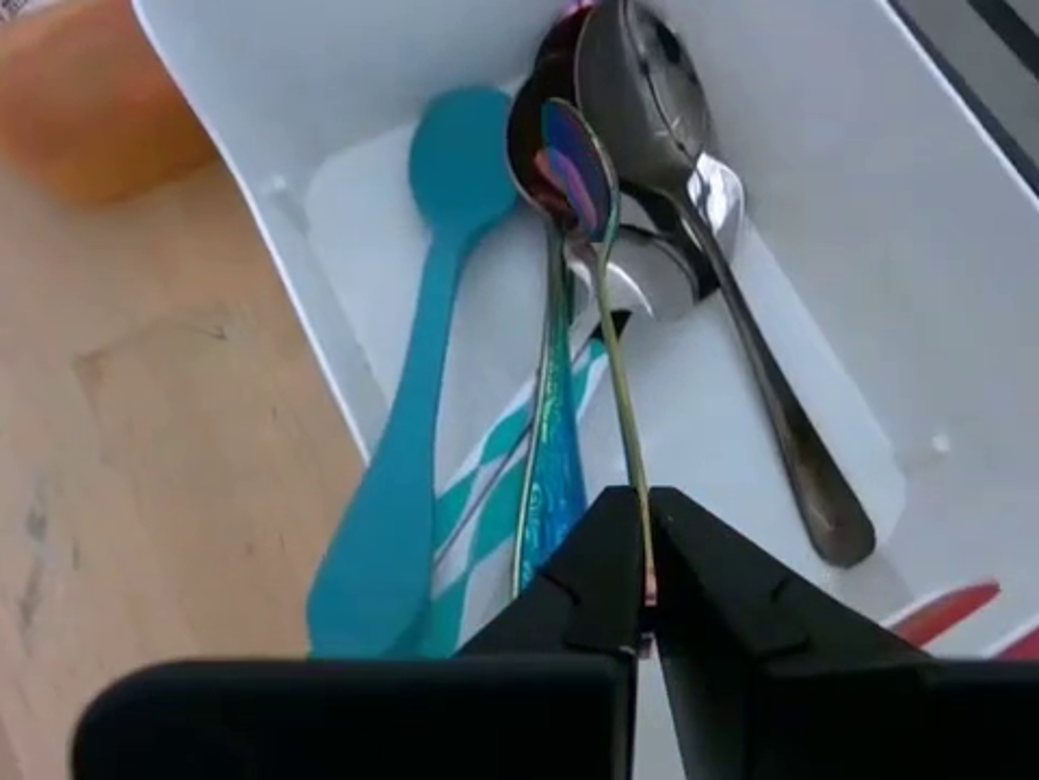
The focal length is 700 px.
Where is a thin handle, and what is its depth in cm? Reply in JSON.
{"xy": [838, 523], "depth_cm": 18.8}
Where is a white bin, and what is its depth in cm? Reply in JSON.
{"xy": [983, 380], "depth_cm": 16.3}
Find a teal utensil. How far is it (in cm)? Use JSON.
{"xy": [366, 599], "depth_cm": 11.0}
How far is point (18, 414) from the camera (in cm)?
18.7
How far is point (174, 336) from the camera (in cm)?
19.5
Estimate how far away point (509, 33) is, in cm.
19.9
